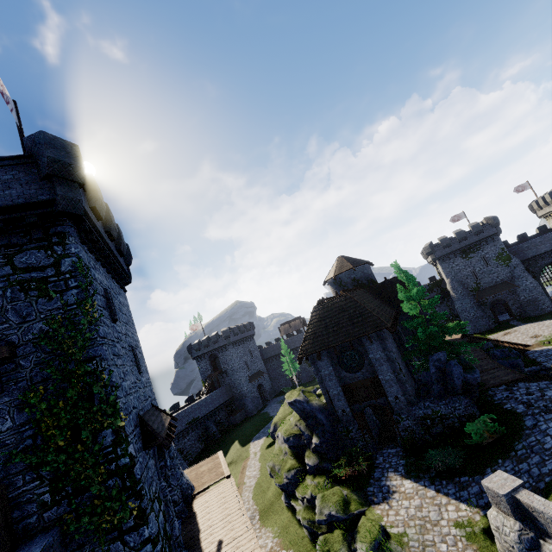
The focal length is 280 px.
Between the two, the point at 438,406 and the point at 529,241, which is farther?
the point at 529,241

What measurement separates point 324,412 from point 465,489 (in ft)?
30.2

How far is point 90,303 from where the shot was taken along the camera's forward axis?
10039 mm

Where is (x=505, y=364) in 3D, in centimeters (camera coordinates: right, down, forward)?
(1758, 676, 2111)

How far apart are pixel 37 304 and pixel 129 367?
196 inches

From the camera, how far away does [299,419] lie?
856 inches

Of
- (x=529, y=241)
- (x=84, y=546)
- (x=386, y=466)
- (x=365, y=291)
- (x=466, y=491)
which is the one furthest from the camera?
(x=529, y=241)

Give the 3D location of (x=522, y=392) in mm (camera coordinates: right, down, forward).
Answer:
(14101, 6643, 15805)

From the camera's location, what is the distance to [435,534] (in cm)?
1206

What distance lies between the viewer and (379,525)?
43.1 feet

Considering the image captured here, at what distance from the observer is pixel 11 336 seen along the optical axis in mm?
9102

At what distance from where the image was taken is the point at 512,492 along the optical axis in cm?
991

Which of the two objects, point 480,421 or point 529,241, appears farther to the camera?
point 529,241

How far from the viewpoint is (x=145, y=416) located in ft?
41.3

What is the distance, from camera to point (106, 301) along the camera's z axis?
12.5 meters

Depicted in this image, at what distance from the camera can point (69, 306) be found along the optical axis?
983cm

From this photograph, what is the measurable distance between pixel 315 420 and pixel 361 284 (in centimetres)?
1632

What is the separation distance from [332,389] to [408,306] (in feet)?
27.1

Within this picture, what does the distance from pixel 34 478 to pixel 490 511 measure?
15.8 metres

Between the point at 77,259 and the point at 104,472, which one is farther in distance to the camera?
the point at 77,259

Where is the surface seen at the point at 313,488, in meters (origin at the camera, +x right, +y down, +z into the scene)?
(2.34, 13.29, 17.25)

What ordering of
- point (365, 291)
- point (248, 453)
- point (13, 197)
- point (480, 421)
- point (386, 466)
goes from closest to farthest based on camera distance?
point (13, 197) < point (480, 421) < point (386, 466) < point (365, 291) < point (248, 453)

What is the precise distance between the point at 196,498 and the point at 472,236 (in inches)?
2108
